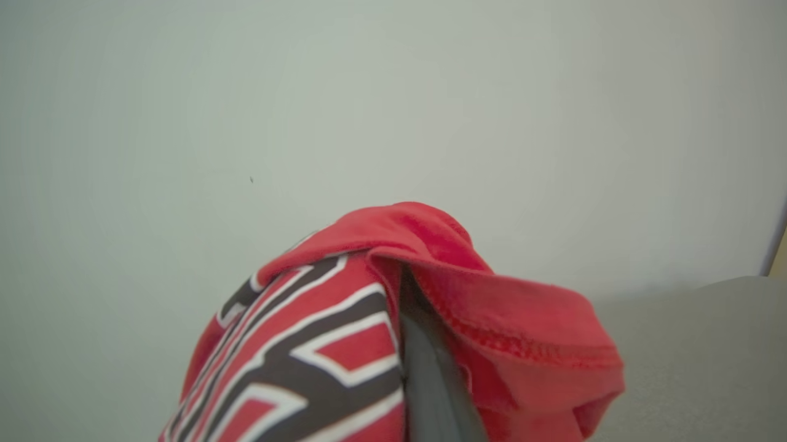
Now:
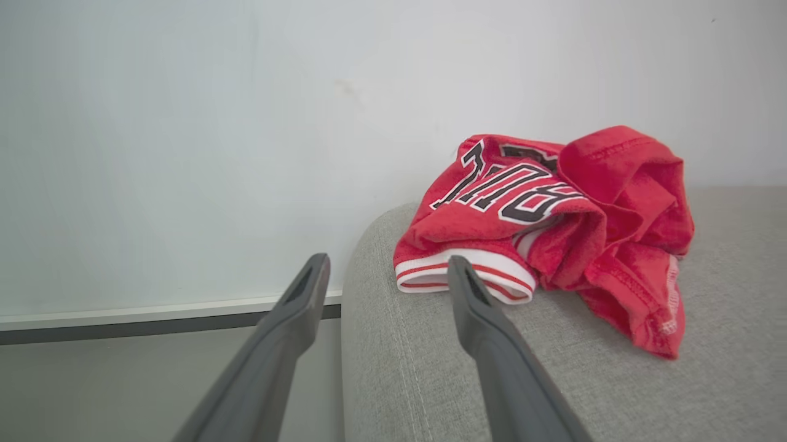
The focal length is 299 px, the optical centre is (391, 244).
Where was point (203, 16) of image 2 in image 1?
[183, 250]
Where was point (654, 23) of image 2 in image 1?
[534, 197]
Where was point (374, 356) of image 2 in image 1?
out of view
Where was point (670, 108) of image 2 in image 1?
[572, 249]
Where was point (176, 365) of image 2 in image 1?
out of view
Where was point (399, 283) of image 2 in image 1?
out of view
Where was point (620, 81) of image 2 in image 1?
[520, 239]
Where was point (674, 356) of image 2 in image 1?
out of view
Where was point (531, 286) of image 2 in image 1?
out of view
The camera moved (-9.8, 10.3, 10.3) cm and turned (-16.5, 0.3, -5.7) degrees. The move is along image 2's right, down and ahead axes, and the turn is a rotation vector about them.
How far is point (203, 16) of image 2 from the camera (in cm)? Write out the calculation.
Same point in image 1: (183, 250)
Lens distortion: too large to triangulate
Depth ≈ 31.5 cm
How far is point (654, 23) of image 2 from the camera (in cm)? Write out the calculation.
Same point in image 1: (534, 197)
Lens distortion: too large to triangulate
Depth ≈ 39.1 cm
